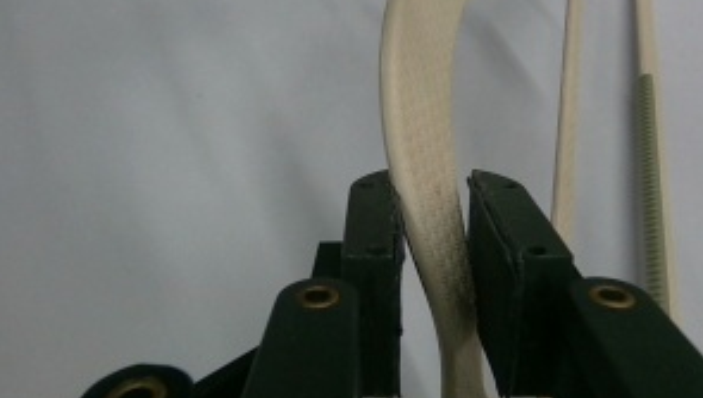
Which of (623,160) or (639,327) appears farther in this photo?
(623,160)

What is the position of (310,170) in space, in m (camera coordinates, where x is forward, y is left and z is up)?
(0.164, 0.012, 0.009)

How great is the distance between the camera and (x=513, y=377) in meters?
0.076

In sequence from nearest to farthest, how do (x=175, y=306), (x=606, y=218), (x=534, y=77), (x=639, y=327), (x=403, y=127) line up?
1. (x=639, y=327)
2. (x=403, y=127)
3. (x=175, y=306)
4. (x=606, y=218)
5. (x=534, y=77)

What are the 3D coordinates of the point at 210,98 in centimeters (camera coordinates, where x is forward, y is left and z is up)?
(17.1, 4.5, 3.3)

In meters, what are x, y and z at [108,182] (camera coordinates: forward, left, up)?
(0.152, 0.069, 0.005)

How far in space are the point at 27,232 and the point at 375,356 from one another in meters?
0.111

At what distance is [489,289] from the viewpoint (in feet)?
0.274

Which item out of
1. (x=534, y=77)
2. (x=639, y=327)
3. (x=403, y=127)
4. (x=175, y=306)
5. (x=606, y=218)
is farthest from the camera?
(x=534, y=77)

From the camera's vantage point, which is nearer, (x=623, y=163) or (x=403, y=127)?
(x=403, y=127)

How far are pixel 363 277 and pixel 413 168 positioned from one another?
0.024 meters

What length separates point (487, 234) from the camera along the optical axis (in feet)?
0.276

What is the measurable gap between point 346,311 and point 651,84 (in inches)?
7.64

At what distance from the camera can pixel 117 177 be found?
153 mm

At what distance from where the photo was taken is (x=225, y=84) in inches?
6.89

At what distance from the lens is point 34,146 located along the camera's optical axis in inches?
6.08

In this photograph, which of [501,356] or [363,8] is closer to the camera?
[501,356]

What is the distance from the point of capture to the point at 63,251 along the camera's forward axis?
141 millimetres

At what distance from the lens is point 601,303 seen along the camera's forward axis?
0.066 metres

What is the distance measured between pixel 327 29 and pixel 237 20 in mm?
33

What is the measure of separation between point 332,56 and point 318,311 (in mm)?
139

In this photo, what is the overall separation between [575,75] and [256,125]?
5.04 inches

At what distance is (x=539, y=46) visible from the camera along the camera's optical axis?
0.207 meters
